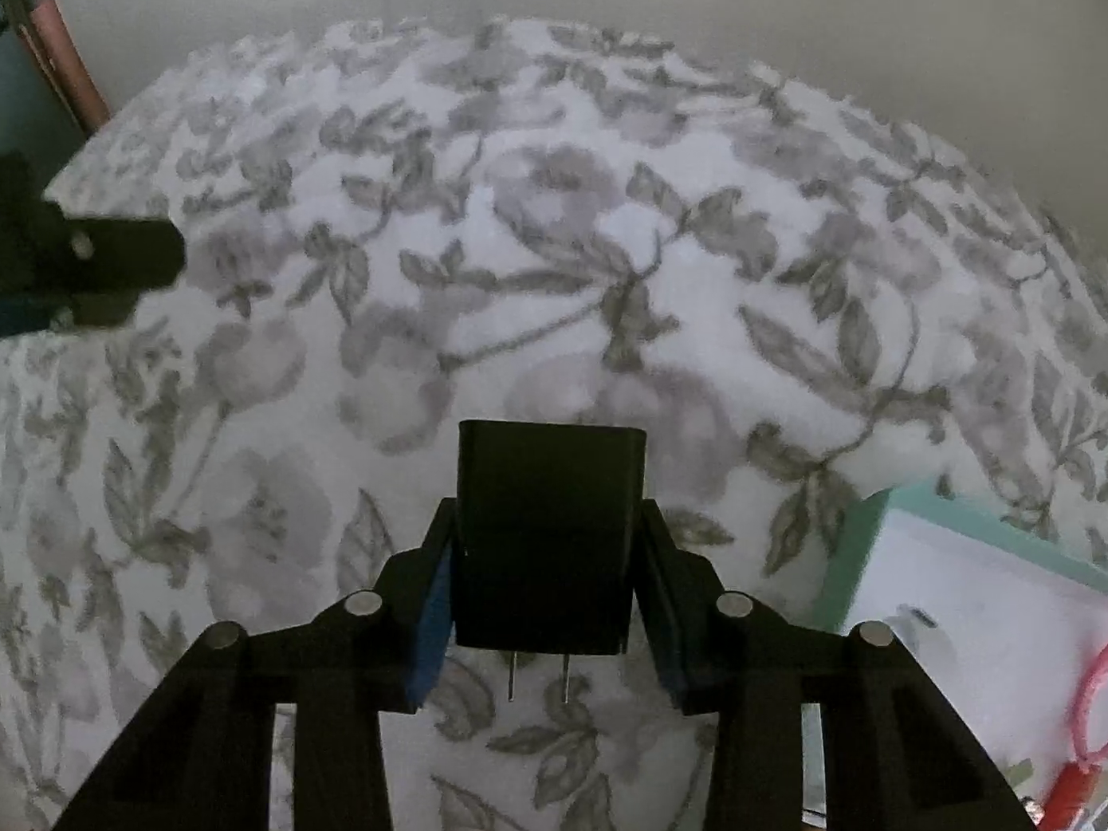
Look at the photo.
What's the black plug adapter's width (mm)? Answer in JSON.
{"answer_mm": 37}
